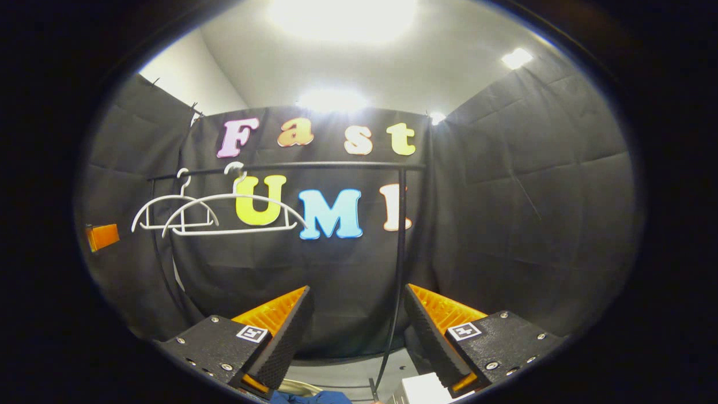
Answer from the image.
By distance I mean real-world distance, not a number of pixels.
(1) How far would I have to move to get from point column 441, row 178 to point column 476, row 228 in a straight line? Round it. Answer in a sentence.
Solution: Point column 441, row 178 and point column 476, row 228 sit about 46 centimetres from each other.
(2) Looking at this photo, what's the depth of point column 487, row 162? Round it. Answer in a sentence.
Solution: In camera coordinates, point column 487, row 162 has a depth of 67 centimetres.
(3) What is the distance between the camera and point column 375, row 110? Round it. Answer in a sentence.
Solution: The z-distance from the camera to point column 375, row 110 is 118 centimetres.
(4) Please tell me the depth of point column 396, row 97 as seen from the camera. Round it. Answer in a sentence.
Solution: The z-distance from the camera to point column 396, row 97 is 234 centimetres.
(5) Say how far point column 313, row 177 is from point column 286, row 136. Round it. Answer in a sentence.
Solution: Between point column 313, row 177 and point column 286, row 136, the distance is 37 centimetres.
